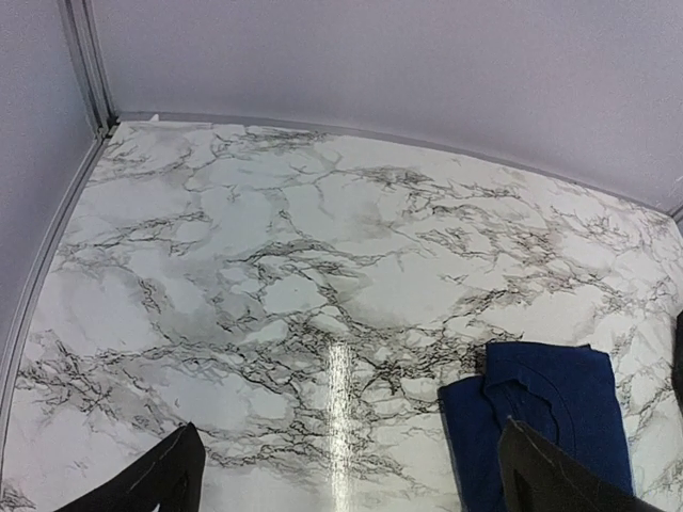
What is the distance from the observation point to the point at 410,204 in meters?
0.423

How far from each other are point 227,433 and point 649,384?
1.700ft

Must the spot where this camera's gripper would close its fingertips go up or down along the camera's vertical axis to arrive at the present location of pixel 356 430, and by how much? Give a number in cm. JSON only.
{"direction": "down", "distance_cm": 8.6}

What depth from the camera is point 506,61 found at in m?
0.390

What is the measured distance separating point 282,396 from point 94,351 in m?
0.177

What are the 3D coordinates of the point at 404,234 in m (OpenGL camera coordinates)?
(0.063, 0.032, -0.397)

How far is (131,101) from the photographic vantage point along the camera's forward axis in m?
0.423

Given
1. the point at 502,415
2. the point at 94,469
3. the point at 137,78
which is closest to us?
the point at 94,469

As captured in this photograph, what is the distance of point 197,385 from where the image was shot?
270 mm

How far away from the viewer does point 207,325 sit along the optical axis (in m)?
0.299

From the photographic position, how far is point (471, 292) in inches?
14.66

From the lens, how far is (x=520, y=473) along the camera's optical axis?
3.07 inches

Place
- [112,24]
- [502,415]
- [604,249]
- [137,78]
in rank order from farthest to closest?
[604,249], [137,78], [112,24], [502,415]

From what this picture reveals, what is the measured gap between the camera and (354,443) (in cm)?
27.1

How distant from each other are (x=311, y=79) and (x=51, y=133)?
34.2 cm

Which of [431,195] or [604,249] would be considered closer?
[431,195]

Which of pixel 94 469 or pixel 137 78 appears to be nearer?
pixel 94 469

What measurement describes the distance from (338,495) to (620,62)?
24.78 inches

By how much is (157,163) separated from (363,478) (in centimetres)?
40.2

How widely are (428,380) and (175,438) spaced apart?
26.8 cm

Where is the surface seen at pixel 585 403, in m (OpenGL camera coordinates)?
(0.249, -0.148, -0.303)

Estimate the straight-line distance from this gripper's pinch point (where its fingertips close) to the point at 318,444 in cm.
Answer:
19.8

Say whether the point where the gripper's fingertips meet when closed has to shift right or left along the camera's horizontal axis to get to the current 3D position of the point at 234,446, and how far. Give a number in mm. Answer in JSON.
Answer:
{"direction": "left", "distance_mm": 92}

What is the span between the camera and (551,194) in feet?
1.653

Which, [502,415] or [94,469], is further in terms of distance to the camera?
[502,415]

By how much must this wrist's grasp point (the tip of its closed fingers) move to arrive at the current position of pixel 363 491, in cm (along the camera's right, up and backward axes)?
(1.1, -13.1, -15.8)

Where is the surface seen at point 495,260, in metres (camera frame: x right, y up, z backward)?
(0.175, 0.003, -0.404)
